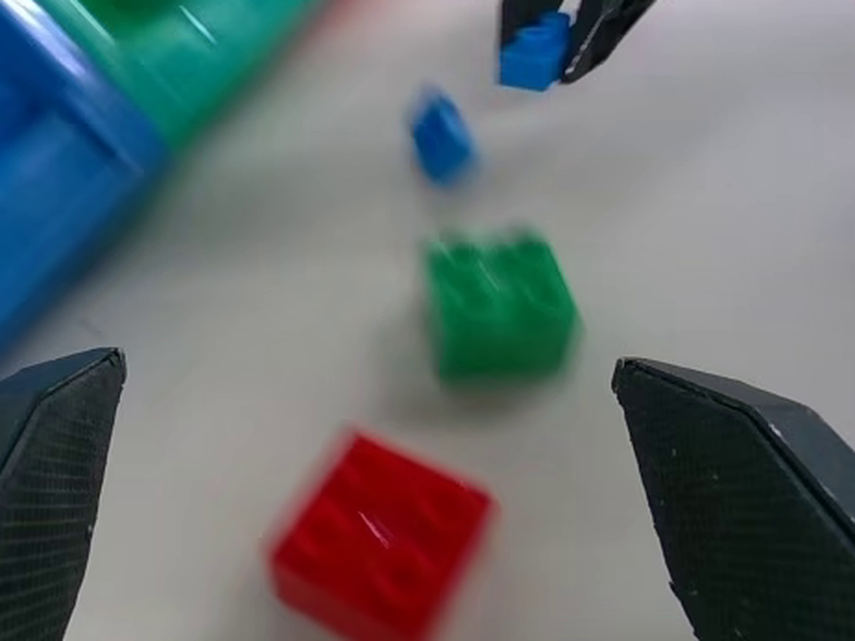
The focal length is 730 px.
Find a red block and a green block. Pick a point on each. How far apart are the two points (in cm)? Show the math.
Red block: pixel (377, 551), depth ≈ 13.0 cm
Green block: pixel (499, 298), depth ≈ 17.7 cm
Difference in the image plane ≈ 5.8 cm
Depth difference = 17.7 - 13.0 = 4.7 cm
Total distance = sqrt(difference in the image plane^2 + depth difference^2) = sqrt(5.8^2 + 4.7^2) = 7.5 cm
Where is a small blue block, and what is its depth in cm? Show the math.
Location: (532, 58)
Edges: (528, 89), (538, 23)
Size in pixels = sqrt((538 - 528)^2 + (89 - 23)^2) = 67 px
True size ≈ 1.9 cm
Distance from the camera = focal length * true size / size in pixels = 730 * 1.9 / 67 = 20.7 cm
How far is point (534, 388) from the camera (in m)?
0.180
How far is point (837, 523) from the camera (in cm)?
6.3
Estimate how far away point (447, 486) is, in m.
0.138
